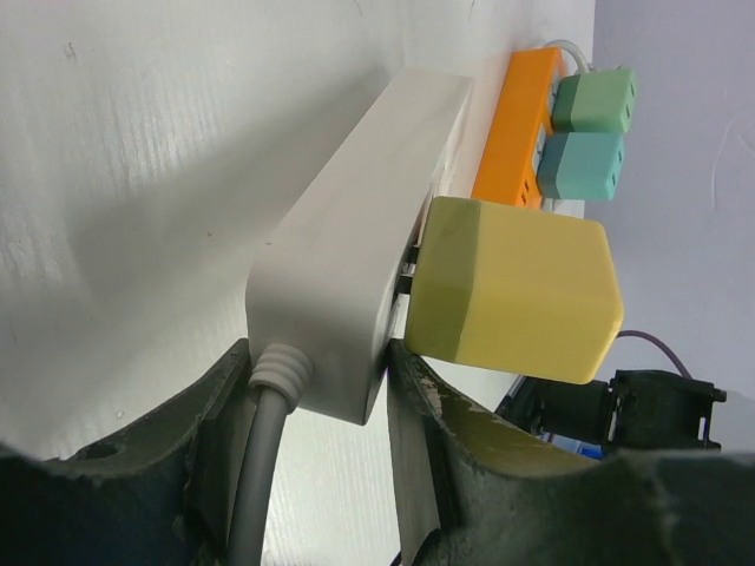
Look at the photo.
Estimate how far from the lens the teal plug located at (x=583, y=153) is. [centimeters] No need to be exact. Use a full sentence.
The camera sees the teal plug located at (x=583, y=153) at a depth of 33 centimetres.
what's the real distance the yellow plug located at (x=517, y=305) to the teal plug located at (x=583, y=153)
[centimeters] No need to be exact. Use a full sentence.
The estimated distance from the teal plug located at (x=583, y=153) to the yellow plug located at (x=517, y=305) is 27 centimetres.
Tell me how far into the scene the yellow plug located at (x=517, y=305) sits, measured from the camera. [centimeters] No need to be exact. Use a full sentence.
The yellow plug located at (x=517, y=305) is at a depth of 11 centimetres.
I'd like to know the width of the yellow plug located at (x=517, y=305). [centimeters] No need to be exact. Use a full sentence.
Side to side, the width of the yellow plug located at (x=517, y=305) is about 4 centimetres.
